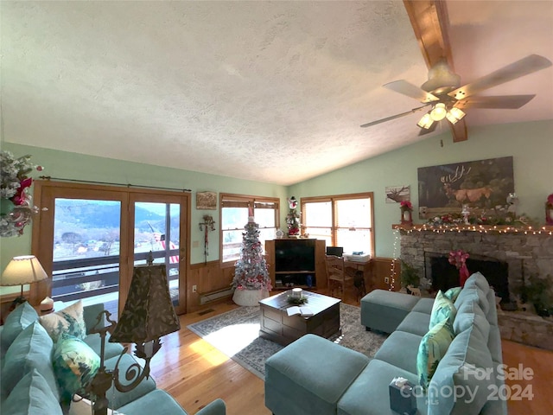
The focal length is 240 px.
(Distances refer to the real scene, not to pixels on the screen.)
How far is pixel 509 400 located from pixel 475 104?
2.71 metres

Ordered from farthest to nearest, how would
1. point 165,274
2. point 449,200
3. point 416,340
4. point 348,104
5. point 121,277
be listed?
point 449,200, point 121,277, point 348,104, point 416,340, point 165,274

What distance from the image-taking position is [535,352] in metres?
2.96

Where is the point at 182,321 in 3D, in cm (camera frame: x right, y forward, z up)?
(-150, 383, -182)

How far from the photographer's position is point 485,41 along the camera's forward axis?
6.69 ft

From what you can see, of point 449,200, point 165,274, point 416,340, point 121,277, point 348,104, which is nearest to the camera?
point 165,274

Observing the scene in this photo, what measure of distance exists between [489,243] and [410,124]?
2226 millimetres

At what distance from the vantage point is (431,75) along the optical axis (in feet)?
6.70

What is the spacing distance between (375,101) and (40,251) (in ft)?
14.4

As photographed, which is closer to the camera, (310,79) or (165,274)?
(165,274)

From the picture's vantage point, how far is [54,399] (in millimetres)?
1035

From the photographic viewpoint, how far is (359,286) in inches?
186

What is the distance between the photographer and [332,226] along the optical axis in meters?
5.55

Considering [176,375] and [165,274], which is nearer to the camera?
[165,274]

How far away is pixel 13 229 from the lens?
1592 mm

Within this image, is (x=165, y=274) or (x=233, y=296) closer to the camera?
(x=165, y=274)

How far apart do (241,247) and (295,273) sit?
1.41 metres

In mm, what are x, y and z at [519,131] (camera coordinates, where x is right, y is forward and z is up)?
(3671, 3604, 1141)

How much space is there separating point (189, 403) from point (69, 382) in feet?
3.85

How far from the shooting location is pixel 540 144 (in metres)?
3.46

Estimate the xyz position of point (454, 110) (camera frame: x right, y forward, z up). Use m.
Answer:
(1.61, 2.16, 0.88)

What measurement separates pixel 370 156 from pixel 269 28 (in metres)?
3.73

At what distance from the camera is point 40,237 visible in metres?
2.84
